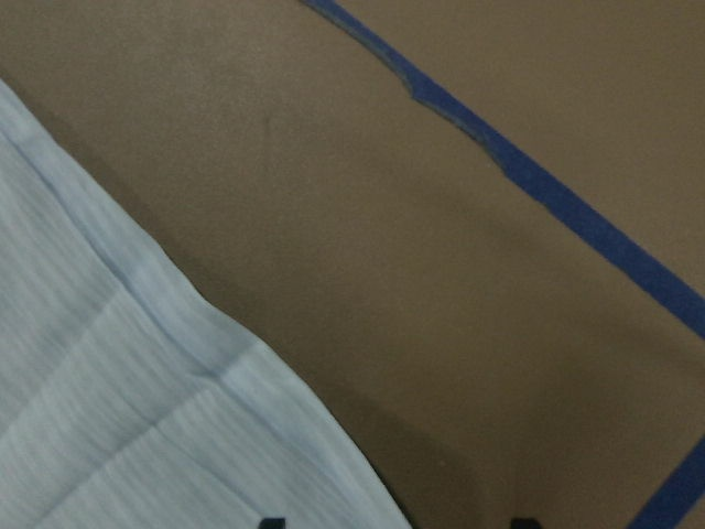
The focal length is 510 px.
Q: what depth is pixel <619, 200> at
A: I'd say 16.4cm.
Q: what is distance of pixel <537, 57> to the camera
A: Approximately 17.3cm.
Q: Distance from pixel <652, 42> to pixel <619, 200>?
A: Roughly 5.6cm in a straight line.
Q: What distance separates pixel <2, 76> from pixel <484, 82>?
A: roughly 17.7cm
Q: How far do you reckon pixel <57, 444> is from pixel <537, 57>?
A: roughly 20.5cm
